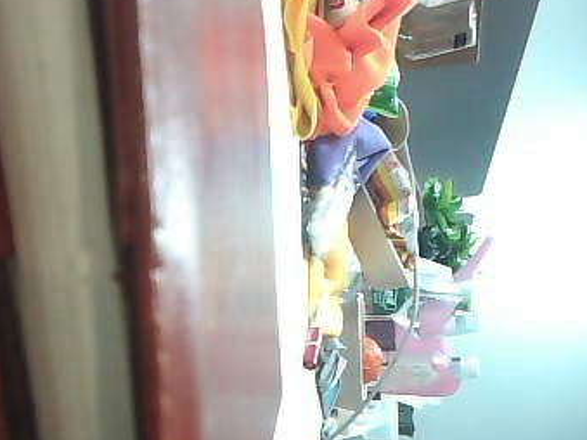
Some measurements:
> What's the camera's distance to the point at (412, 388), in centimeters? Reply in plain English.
The range from the camera to the point at (412, 388) is 157.6cm.
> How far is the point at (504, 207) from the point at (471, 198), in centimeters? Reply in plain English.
Straight-line distance, the point at (504, 207) to the point at (471, 198): 254.3cm.
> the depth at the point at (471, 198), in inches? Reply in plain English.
The point at (471, 198) appears at a camera distance of 96.8in.
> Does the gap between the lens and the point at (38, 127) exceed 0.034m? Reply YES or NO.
YES
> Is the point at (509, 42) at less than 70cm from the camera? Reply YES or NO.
NO
